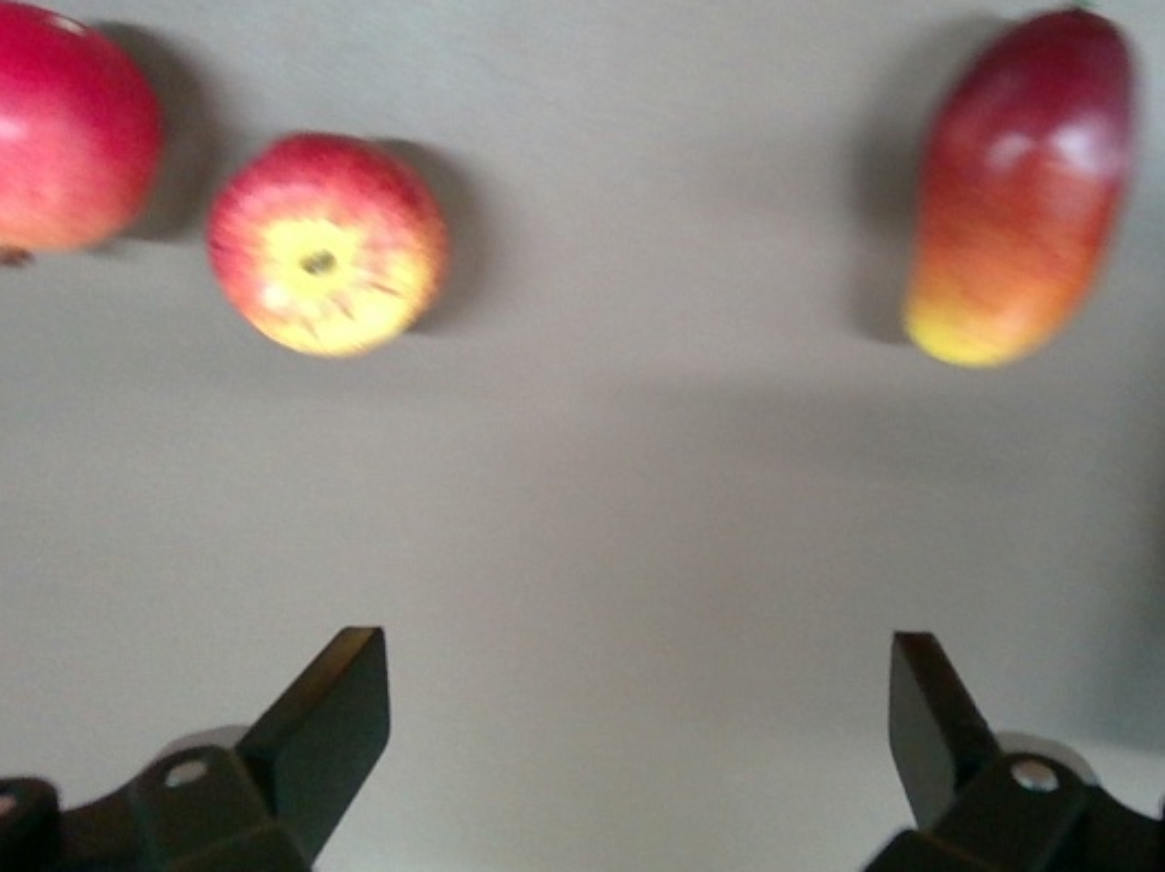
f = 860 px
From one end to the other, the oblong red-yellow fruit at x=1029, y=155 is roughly 121 mm.
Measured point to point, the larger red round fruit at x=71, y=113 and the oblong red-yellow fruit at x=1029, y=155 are 295 mm apart.
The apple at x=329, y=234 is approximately 69 mm in width.
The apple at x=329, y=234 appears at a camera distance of 267 mm.
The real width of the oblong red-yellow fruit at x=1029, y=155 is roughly 65 mm.
